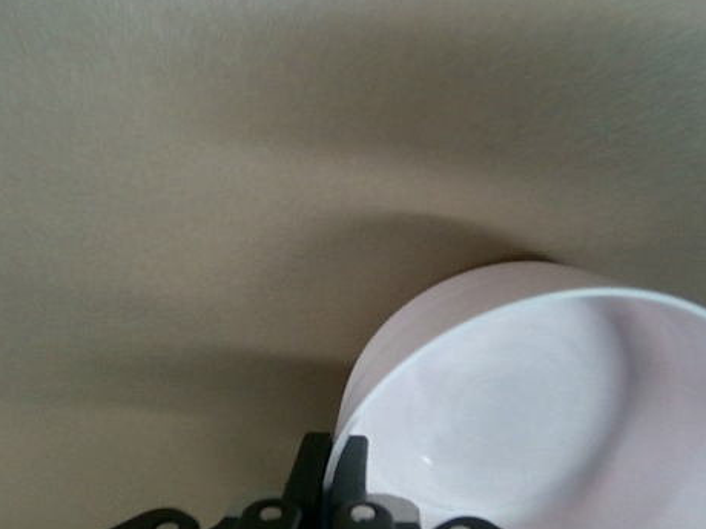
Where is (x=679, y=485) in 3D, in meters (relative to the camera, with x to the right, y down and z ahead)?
(0.092, 0.063, 0.164)

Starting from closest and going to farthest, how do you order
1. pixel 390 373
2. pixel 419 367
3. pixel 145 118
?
pixel 390 373, pixel 145 118, pixel 419 367

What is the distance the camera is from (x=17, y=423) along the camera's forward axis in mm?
190

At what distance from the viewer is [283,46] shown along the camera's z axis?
14.9cm

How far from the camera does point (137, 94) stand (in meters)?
0.154

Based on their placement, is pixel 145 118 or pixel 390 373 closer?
pixel 390 373

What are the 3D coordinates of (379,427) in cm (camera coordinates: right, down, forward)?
(0.8, 5.0, 18.3)

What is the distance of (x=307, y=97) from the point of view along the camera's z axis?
0.153m

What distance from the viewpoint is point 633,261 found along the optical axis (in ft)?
0.548

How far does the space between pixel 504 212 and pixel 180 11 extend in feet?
0.321

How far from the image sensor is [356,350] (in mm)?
180

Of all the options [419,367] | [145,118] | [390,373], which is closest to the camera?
[390,373]

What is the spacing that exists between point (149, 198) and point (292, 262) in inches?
1.67

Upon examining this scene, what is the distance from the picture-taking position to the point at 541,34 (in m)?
0.147

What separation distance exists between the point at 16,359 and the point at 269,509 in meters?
0.107

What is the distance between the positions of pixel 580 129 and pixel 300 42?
76mm

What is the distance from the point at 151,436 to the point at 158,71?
0.112 metres

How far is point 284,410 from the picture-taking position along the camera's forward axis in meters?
0.187

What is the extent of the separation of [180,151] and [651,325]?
0.139 metres

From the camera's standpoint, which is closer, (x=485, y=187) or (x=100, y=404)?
(x=485, y=187)

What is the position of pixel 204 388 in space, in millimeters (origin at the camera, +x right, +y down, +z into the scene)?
(-46, 38, 185)

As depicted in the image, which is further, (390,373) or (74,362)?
(74,362)

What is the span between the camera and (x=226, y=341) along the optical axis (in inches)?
7.03
